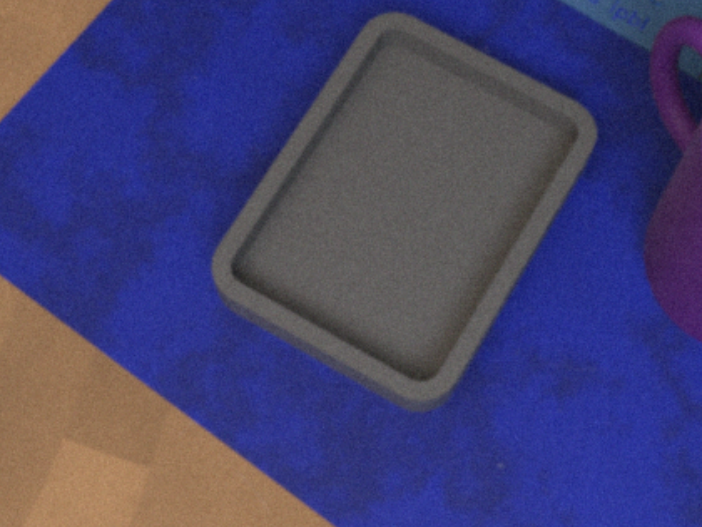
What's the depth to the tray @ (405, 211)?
Seen from the camera, the tray @ (405, 211) lies at a depth of 509 mm.
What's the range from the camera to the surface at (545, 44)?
Looking through the camera, the surface at (545, 44) is about 535 mm away.
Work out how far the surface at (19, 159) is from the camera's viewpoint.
Relative to the camera, the surface at (19, 159) sits at a depth of 520 mm.
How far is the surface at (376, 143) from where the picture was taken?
The surface at (376, 143) has a depth from the camera of 518 mm.
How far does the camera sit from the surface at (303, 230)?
The distance from the camera to the surface at (303, 230) is 507 mm.
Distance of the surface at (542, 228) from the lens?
The z-distance from the camera to the surface at (542, 228) is 492 mm.
